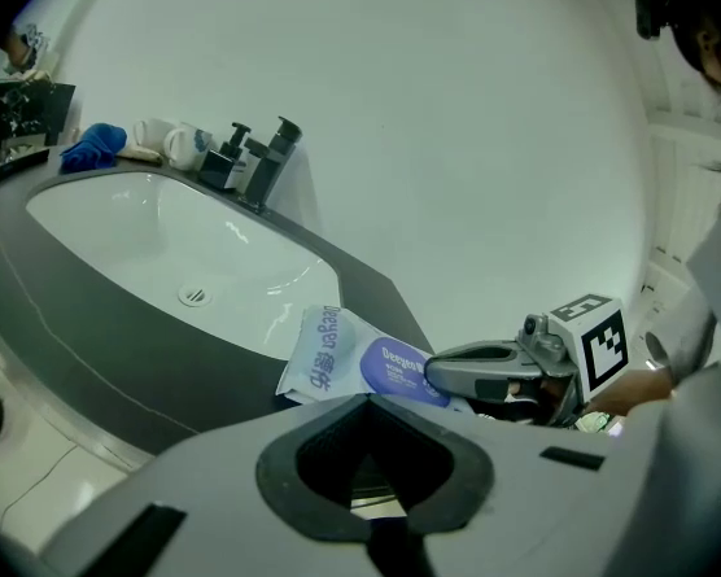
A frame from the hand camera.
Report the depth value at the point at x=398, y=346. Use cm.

Looks like 20.0 cm.

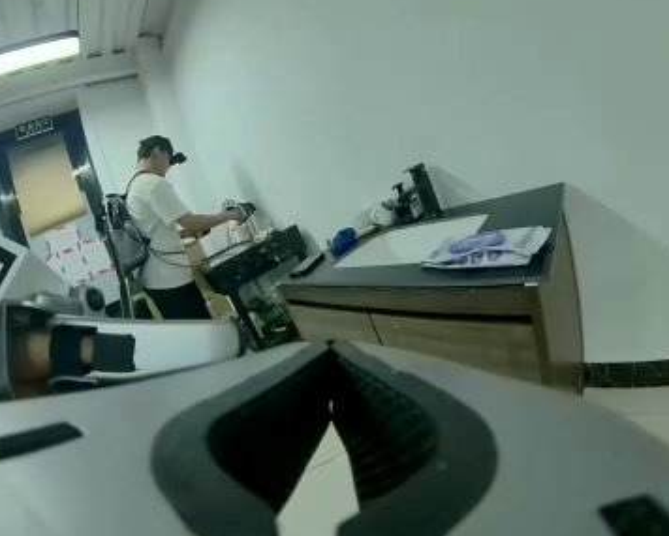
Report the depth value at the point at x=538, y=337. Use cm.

Looks like 41.1 cm.

